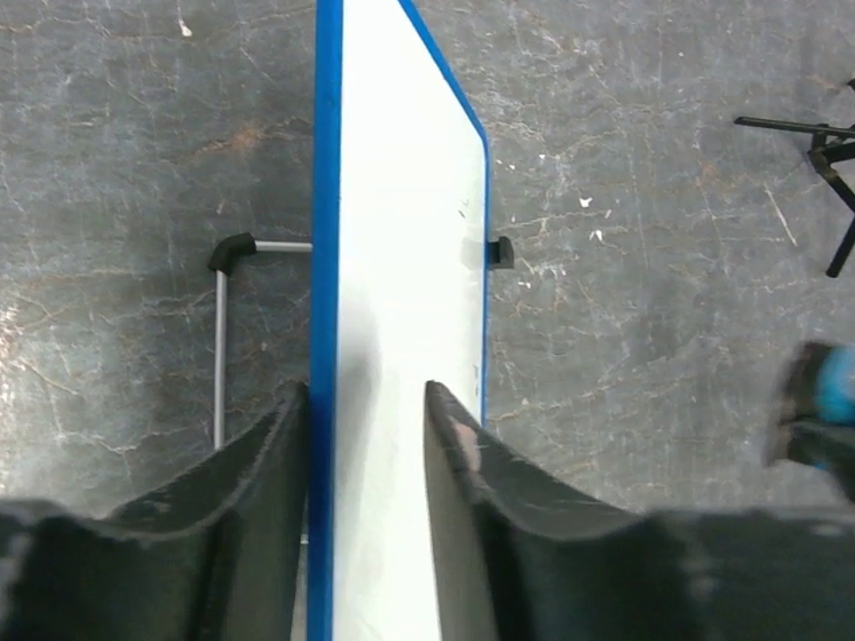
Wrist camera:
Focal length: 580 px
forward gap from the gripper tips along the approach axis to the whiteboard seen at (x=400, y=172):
6.9 cm
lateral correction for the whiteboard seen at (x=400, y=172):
Right
